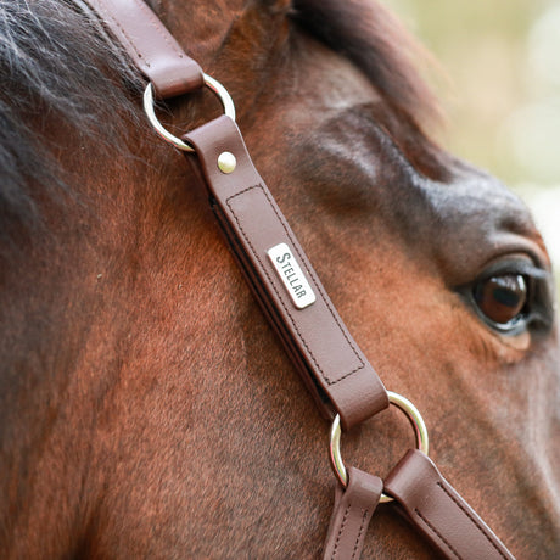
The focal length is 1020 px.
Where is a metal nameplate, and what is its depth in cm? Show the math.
Pixel: (291, 275)
Edges: (274, 246), (308, 306)
Span in pixels = √((308 − 274)² + (306 − 246)²) = 69 px
Actual span ≈ 3.3 cm
Depth = focal length × actual span / span in pixels = 1020 × 3.3 / 69 = 48.8 cm
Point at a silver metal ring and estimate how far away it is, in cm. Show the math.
Pixel: (416, 432)
Edges: (331, 463), (420, 415)
Span in pixels = √((420 − 331)² + (463 − 415)²) = 101 px
Actual span ≈ 5.0 cm
Depth = focal length × actual span / span in pixels = 1020 × 5.0 / 101 = 50.5 cm
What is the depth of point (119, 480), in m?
0.468
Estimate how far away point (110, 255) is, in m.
0.474
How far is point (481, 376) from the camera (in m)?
0.549
